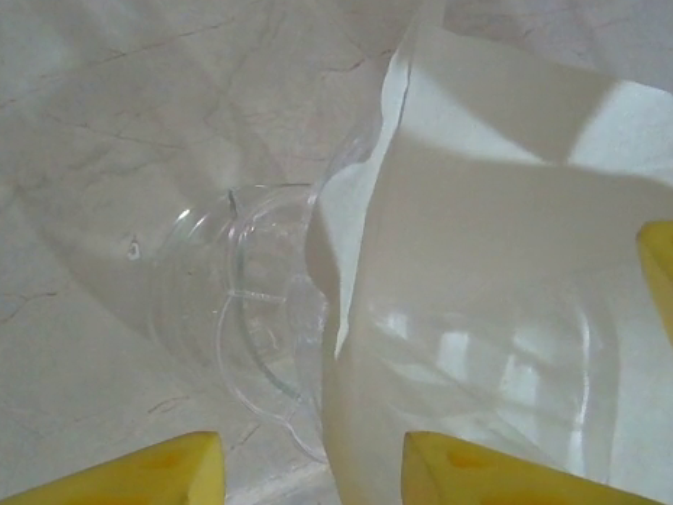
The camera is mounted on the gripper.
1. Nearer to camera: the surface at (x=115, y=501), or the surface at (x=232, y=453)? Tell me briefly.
It looks like the surface at (x=115, y=501) is nearer.
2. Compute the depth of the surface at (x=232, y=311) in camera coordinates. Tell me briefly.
About 27.0 cm.
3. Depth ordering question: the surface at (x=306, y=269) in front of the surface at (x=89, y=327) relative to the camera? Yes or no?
No
